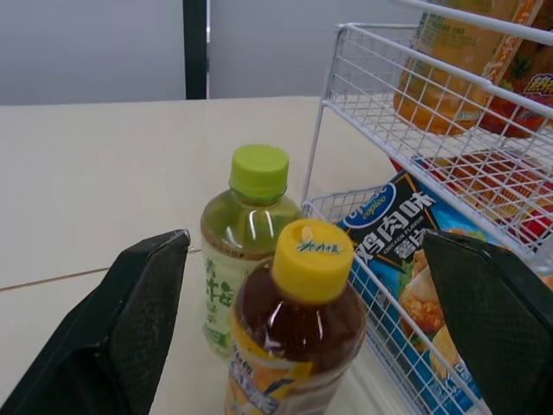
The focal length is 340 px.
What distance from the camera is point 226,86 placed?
2.689 feet

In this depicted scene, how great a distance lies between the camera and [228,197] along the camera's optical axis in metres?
0.184

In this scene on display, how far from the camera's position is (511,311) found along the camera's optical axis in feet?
0.214

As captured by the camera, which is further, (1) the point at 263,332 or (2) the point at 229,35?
(2) the point at 229,35

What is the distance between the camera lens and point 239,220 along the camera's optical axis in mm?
177

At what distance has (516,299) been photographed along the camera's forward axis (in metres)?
0.064

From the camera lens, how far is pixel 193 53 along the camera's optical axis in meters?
0.712

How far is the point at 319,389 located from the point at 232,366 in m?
0.042

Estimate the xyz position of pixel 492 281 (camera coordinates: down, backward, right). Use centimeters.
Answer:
(1.5, -7.1, 4.5)

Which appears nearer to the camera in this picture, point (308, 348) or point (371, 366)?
point (308, 348)

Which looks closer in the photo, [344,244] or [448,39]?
[344,244]

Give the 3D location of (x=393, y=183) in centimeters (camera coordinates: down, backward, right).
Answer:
(-2.1, -28.1, 9.4)

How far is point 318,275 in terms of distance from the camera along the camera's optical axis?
0.119 metres

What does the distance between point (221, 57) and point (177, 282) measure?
2.586ft

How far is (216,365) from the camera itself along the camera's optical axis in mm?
245

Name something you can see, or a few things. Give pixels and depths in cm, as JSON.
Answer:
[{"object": "brown bottle", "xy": [298, 332], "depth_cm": 13.0}]

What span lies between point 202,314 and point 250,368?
0.143m

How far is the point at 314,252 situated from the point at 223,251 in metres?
0.069
